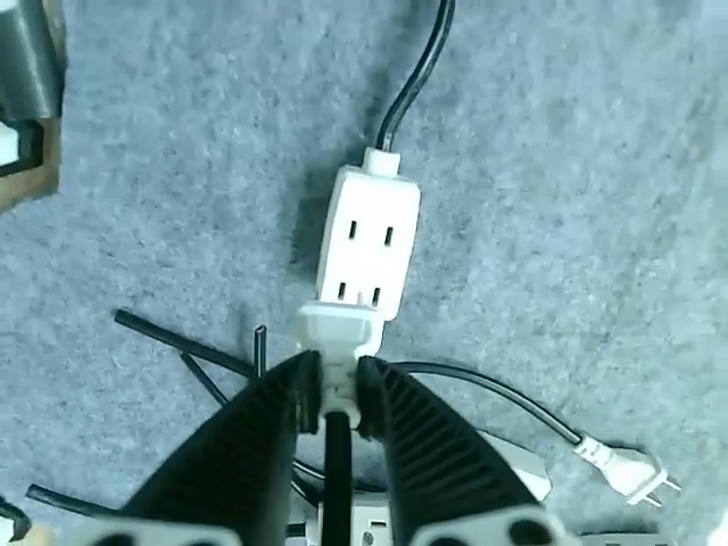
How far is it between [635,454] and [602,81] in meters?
0.164

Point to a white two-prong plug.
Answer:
[334, 332]

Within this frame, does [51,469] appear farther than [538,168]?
Yes

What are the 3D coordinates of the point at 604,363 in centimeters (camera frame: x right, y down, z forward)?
(9.8, 3.9, 22.1)

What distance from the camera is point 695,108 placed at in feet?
0.604

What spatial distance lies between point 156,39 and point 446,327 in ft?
0.477

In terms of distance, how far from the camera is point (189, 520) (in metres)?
0.076

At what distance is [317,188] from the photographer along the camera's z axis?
186 mm

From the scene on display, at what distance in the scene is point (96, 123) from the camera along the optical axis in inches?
6.79

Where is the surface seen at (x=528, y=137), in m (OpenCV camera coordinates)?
(0.054, -0.049, 0.184)

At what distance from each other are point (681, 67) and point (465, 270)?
102 mm

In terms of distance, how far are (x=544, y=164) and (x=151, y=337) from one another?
6.45 inches

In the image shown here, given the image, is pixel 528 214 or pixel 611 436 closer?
pixel 528 214

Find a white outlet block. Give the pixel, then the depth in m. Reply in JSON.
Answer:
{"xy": [366, 241], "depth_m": 0.175}

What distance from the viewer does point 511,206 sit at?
7.57 inches

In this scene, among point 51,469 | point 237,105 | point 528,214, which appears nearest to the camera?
point 237,105

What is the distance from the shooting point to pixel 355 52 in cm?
17.0

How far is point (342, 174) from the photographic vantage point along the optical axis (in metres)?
0.171

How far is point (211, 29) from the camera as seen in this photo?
16.5 centimetres
